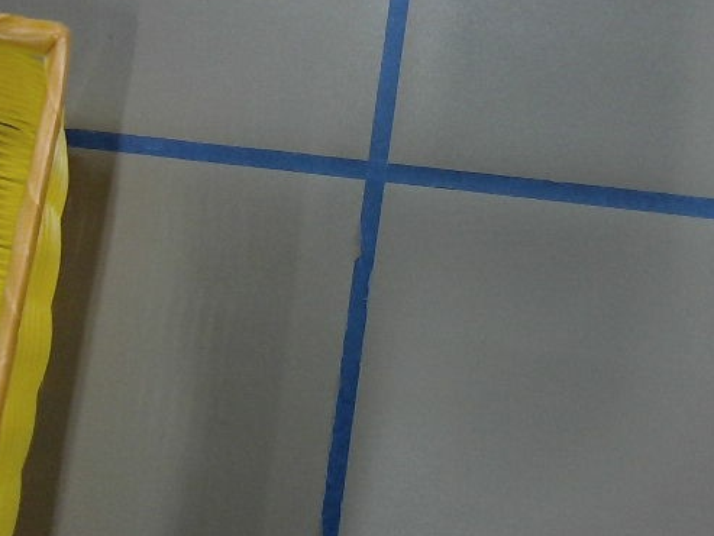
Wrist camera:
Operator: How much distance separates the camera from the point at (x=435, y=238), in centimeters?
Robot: It's roughly 34cm from the lens.
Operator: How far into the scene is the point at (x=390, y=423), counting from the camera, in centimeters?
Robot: The camera is 34cm from the point at (x=390, y=423).
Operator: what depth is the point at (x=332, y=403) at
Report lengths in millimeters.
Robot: 348mm from the camera.
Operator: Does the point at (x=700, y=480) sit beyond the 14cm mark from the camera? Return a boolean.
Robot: true
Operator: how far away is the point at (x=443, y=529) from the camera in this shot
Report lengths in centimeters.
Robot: Estimated at 34cm.
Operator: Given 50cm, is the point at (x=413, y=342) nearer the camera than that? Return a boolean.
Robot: true
